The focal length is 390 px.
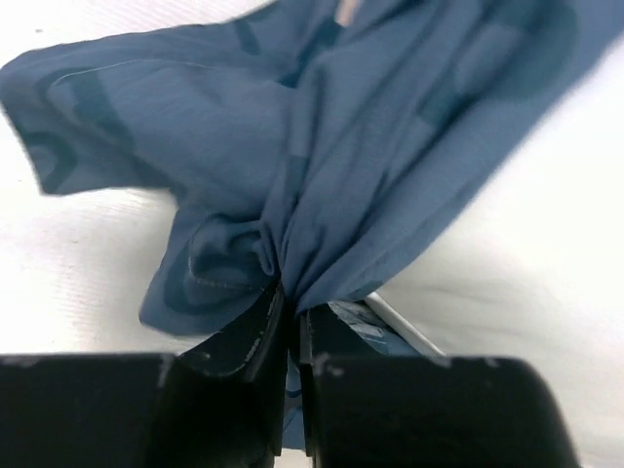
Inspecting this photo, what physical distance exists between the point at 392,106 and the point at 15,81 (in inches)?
7.03

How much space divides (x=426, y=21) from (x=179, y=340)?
0.22 m

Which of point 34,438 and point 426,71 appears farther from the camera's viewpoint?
point 426,71

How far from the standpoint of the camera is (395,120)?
0.509ft

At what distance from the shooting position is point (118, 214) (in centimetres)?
23.2

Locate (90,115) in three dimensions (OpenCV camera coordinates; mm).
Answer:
(-102, -57, 176)

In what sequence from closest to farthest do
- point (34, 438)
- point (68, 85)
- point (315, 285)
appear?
1. point (34, 438)
2. point (315, 285)
3. point (68, 85)

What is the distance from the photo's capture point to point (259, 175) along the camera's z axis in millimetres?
168

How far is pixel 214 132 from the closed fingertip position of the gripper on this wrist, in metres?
0.08

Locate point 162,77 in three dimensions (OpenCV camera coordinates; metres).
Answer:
(-0.070, -0.077, 0.181)

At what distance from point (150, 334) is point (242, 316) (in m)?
0.17

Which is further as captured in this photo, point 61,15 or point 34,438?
point 61,15

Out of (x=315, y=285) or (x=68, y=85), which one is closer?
(x=315, y=285)

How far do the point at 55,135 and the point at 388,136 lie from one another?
6.59 inches

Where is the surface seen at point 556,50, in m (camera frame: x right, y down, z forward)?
(0.112, -0.086, 0.171)

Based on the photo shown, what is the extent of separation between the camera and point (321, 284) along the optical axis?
126 mm

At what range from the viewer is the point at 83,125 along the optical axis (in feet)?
0.59

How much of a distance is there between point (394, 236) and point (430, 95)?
0.208 feet

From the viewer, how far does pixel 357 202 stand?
0.470 feet

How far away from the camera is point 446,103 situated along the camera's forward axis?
0.526 ft

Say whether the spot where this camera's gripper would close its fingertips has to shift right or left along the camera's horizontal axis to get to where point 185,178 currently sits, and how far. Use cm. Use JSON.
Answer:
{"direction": "left", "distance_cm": 5.2}

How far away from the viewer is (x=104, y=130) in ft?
0.58

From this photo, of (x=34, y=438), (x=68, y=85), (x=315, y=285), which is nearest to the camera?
(x=34, y=438)

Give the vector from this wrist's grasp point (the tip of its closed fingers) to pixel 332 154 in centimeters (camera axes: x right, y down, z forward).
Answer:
(1.4, -5.0, 0.3)

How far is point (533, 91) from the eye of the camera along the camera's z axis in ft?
0.57

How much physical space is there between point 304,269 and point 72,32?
20.4 centimetres

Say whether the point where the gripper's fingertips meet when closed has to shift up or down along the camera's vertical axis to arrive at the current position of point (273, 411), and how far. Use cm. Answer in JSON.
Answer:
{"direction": "down", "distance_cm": 2.4}
